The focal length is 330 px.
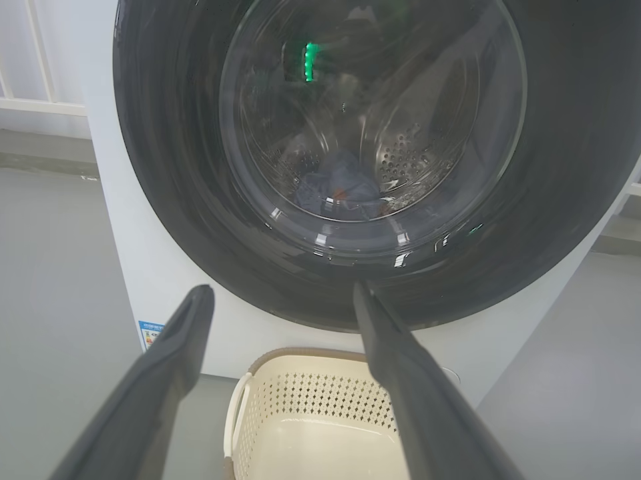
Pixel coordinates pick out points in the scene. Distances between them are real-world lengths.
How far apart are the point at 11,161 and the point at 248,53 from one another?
119.5 centimetres

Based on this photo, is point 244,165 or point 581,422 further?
point 581,422

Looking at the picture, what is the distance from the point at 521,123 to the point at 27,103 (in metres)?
1.47

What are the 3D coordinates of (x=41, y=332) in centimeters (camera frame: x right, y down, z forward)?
(-51.6, 17.1, 54.3)

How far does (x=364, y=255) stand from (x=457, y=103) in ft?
0.66

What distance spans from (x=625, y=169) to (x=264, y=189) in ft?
1.20

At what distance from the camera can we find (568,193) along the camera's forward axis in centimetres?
33.1

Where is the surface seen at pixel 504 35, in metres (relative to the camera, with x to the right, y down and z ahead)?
(0.165, -0.184, 0.307)

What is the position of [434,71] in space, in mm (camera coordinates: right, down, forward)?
(118, -175, 354)

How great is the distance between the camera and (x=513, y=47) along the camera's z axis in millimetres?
308

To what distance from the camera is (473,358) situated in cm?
52.1

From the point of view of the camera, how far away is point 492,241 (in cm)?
38.1

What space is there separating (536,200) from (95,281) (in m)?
0.80

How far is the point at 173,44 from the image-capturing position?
307 mm

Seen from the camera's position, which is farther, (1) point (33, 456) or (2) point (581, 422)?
(2) point (581, 422)

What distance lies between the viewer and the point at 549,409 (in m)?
0.67

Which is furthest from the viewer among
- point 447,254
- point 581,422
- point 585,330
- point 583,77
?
point 585,330

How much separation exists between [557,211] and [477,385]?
347 mm

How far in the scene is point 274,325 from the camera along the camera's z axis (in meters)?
0.48

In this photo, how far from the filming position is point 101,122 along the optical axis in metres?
0.33

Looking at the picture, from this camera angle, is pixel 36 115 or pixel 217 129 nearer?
pixel 217 129

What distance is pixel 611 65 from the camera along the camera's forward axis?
27.5 cm

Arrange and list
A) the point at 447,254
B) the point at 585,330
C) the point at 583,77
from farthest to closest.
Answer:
the point at 585,330, the point at 447,254, the point at 583,77
